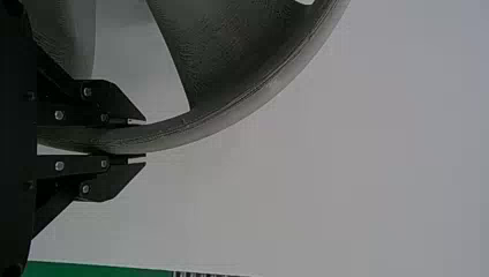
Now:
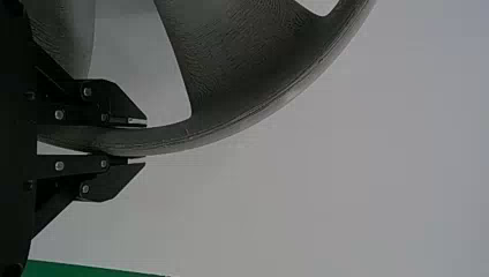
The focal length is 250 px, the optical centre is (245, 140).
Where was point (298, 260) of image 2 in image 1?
[295, 251]
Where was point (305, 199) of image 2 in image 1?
[299, 191]
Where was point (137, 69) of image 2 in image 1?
[138, 75]
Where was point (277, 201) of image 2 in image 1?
[273, 195]
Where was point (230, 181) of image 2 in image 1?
[227, 177]
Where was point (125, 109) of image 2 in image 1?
on the gripper
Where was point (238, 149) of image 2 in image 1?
[234, 146]
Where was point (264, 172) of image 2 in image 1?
[259, 167]
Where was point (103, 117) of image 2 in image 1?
on the gripper
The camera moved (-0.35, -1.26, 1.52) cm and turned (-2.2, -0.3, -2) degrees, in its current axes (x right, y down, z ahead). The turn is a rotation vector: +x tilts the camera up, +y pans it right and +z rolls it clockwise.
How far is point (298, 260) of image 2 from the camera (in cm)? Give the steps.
Same point in image 1: (295, 251)
Lens distortion: small
With the camera's turn undone = (295, 251) rotated by (2.2, 0.3, 2) degrees = (292, 241)
Parallax in y = 241 - 260 = -19 px
Pixels from centre = 241 - 140 = 101 px
Depth = (focal length * move down - pixels from centre * move ahead) / parallax = (250 * (-1.26) - 101 * 1.52) / (-19) = (-315 - 153.52) / (-19) = -468.52 / (-19) = 24.7 cm
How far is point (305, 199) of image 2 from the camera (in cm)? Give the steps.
Same point in image 1: (299, 191)
Lens distortion: small
With the camera's turn undone = (299, 191) rotated by (2.2, 0.3, 2) degrees = (298, 183)
Parallax in y = 183 - 199 = -16 px
Pixels from centre = 183 - 140 = 43 px
Depth = (focal length * move down - pixels from centre * move ahead) / parallax = (250 * (-1.26) - 43 * 1.52) / (-16) = (-315 - 65.36) / (-16) = -380.36 / (-16) = 23.8 cm
